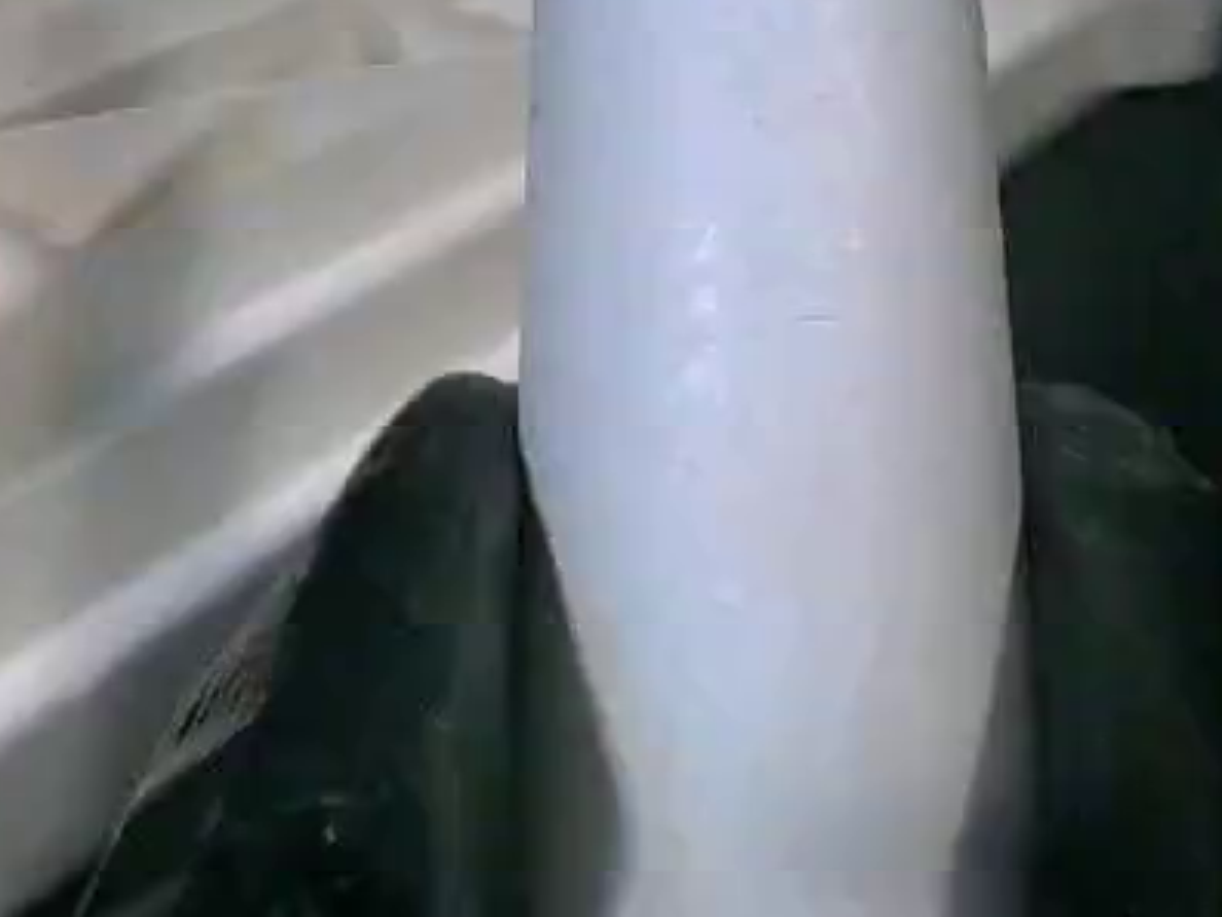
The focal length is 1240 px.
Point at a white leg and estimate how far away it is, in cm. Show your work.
Position in the image: (760, 301)
Edge pixels: (523, 327), (1007, 327)
Span in pixels = 1007 − 523 = 484 px
Physical span ≈ 3.7 cm
Distance from the camera = focal length × physical span / span in pixels = 1240 × 3.7 / 484 = 9.5 cm
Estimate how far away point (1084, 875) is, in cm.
7.7
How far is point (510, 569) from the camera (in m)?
0.088
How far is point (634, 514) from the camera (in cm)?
8.7
